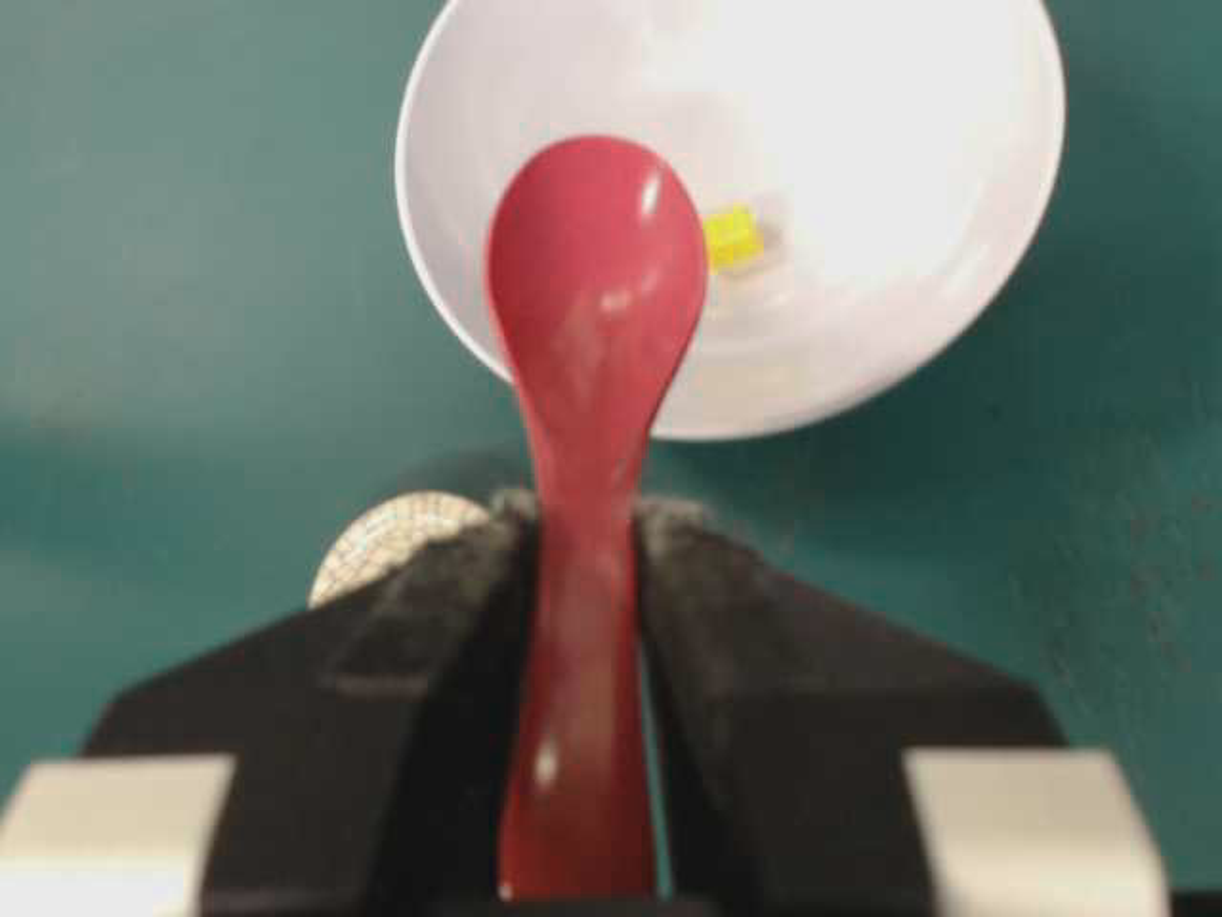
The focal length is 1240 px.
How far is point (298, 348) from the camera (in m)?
0.364
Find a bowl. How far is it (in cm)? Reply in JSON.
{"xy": [900, 172], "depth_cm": 32.0}
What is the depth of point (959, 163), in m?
0.302
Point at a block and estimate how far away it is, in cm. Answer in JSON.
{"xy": [732, 237], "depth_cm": 31.6}
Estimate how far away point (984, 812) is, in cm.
7.6
